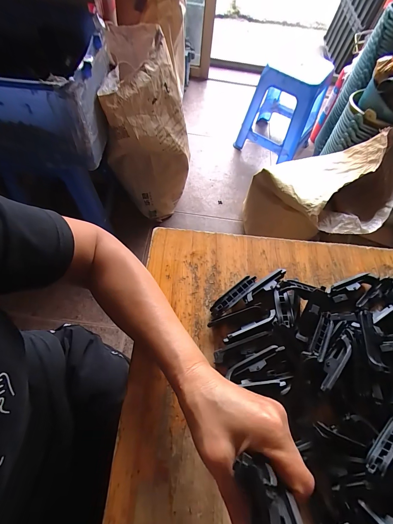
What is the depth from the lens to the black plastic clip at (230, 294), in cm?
33.8
